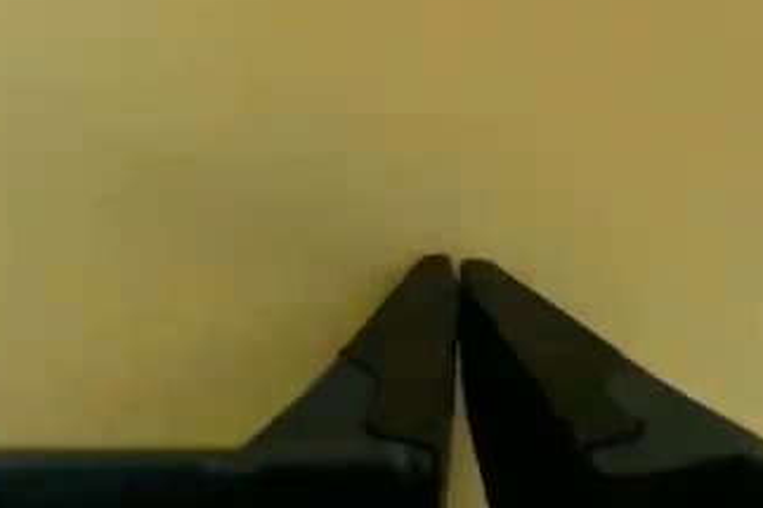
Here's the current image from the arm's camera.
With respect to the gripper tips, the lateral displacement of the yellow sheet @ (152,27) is 0.040 metres to the left.
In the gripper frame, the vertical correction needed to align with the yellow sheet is 0.039 metres up.
